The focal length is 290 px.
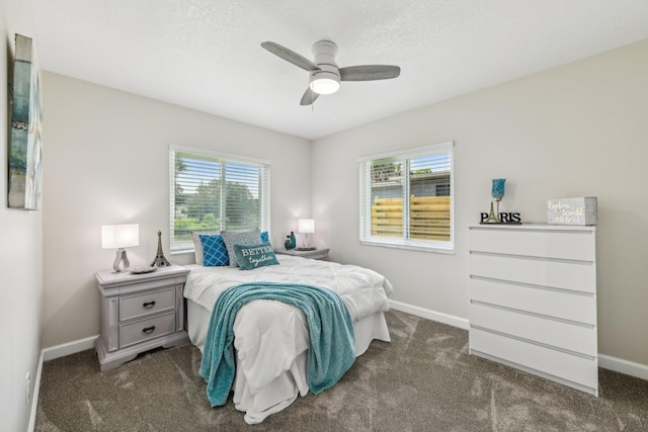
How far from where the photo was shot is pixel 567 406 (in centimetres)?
197

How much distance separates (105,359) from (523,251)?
3.58 meters

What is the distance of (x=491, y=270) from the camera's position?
2582 millimetres

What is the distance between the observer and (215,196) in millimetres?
3887

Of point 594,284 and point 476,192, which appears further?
point 476,192

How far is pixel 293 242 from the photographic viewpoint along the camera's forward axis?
4.48 metres

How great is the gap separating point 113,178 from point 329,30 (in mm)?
2558

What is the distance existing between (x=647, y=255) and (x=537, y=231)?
2.66ft

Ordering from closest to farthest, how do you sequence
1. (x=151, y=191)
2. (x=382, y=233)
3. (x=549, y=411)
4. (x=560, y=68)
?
(x=549, y=411), (x=560, y=68), (x=151, y=191), (x=382, y=233)

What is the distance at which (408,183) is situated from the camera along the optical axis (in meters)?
3.82

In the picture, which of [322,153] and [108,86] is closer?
[108,86]

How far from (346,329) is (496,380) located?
4.03 ft

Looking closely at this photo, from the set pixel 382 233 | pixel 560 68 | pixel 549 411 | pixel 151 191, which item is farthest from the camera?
pixel 382 233

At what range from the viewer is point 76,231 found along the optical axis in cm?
277

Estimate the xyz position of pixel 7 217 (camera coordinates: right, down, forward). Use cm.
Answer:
(-123, 0, 113)

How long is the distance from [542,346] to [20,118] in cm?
352

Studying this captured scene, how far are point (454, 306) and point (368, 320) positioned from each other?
1.21 meters

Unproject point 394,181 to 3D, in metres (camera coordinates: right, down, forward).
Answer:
(0.96, -0.47, 3.98)

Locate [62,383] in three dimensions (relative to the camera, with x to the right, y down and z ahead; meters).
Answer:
(-1.99, 1.28, 2.21)

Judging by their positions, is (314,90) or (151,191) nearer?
(314,90)

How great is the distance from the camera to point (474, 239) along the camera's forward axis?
8.78ft

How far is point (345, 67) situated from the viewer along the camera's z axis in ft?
7.80

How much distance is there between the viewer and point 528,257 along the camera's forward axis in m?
2.40
